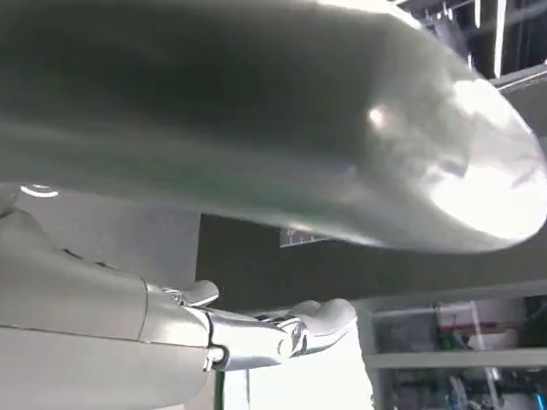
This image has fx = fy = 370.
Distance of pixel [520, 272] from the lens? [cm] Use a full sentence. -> In camera coordinates, pixel [520, 272] has a depth of 22.1 centimeters.
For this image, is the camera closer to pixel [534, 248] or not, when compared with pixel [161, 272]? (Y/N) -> Y.
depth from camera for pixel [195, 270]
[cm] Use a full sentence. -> In this image, the depth of pixel [195, 270] is roughly 33.8 centimeters.
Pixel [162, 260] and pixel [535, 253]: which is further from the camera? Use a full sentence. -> As for pixel [162, 260] and pixel [535, 253], the farther away is pixel [162, 260].
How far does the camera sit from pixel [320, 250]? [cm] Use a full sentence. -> The camera is separated from pixel [320, 250] by 28.7 centimeters.
